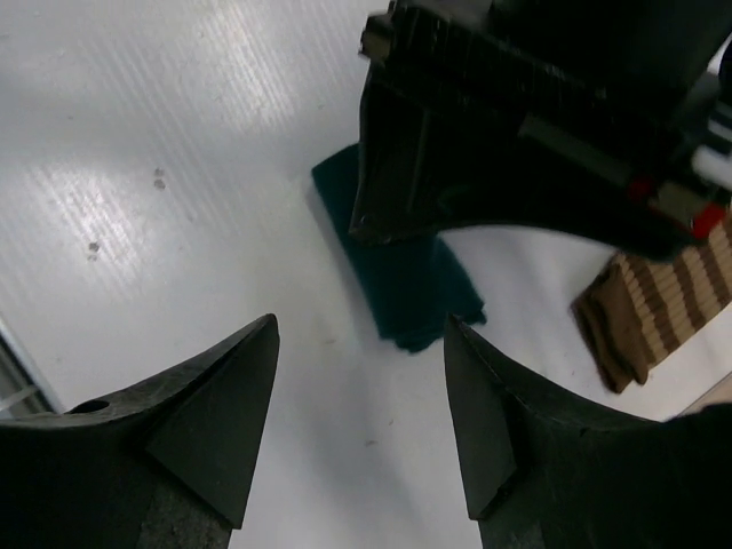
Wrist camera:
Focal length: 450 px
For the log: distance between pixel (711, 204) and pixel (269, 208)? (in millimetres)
170 mm

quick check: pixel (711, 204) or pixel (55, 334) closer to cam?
Pixel (711, 204)

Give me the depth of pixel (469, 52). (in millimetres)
107 mm

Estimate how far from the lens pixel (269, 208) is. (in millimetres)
212 mm

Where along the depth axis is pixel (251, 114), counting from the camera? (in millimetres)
207 mm

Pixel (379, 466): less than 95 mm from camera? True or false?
False

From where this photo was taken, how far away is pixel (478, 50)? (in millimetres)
105 mm

